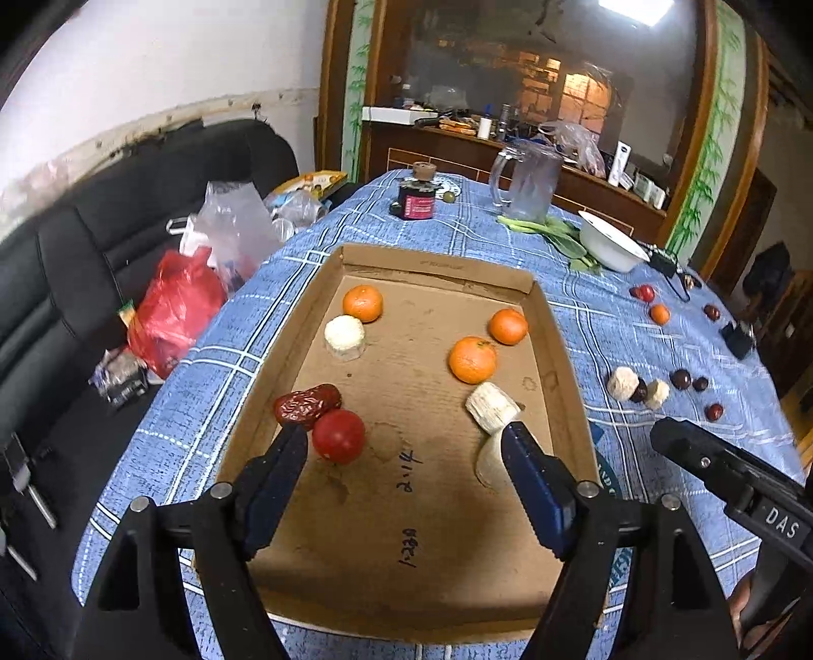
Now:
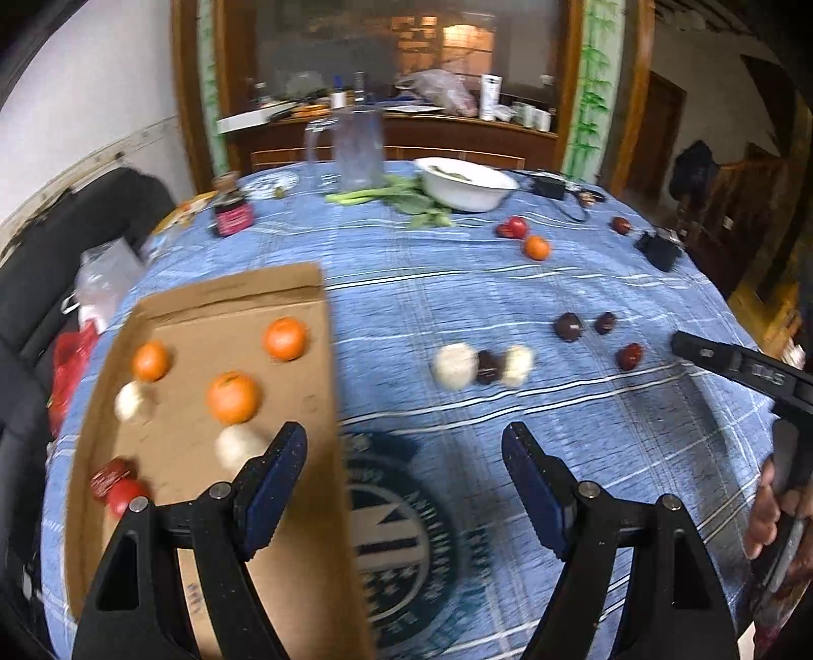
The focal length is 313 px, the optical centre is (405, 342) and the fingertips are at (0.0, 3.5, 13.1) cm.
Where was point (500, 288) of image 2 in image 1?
[638, 337]
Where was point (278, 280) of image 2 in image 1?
[495, 276]
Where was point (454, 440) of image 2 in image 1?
[620, 434]
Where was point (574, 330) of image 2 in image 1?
[686, 382]
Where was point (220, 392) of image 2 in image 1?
[476, 351]
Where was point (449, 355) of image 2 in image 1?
[623, 374]
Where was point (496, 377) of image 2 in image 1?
[645, 398]
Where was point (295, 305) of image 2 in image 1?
[500, 302]
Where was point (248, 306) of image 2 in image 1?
[456, 289]
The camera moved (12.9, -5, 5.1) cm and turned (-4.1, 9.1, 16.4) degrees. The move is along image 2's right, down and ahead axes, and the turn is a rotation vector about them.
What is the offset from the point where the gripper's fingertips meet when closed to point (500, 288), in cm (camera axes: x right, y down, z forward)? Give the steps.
Match in image 1: (638, 337)
Lens distortion: too large to triangulate
Depth ≈ 29.6 cm
Right of the camera ≈ 9.4 cm
Down from the camera ≈ -5.3 cm
From the fingertips = (right, down, depth) - fingertips = (9.4, -5.3, 29.6) - (0.0, 3.5, 13.1) = (9.4, -8.8, 16.5) cm
Between the fingers? no
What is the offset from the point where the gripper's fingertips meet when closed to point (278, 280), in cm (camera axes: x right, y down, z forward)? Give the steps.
Match in image 1: (495, 276)
Lens distortion: too large to triangulate
Depth ≈ 25.5 cm
Right of the camera ≈ -11.1 cm
Down from the camera ≈ -5.4 cm
From the fingertips = (right, down, depth) - fingertips = (-11.1, -5.4, 25.5) - (0.0, 3.5, 13.1) = (-11.1, -8.9, 12.4) cm
Between the fingers? no
